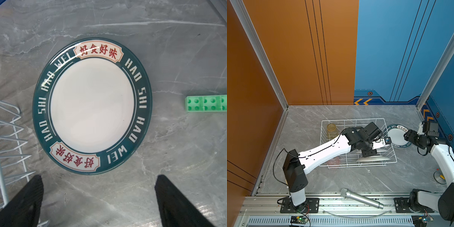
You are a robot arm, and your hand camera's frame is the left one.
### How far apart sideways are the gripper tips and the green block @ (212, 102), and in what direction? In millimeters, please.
right by 151

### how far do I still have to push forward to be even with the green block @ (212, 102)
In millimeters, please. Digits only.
106

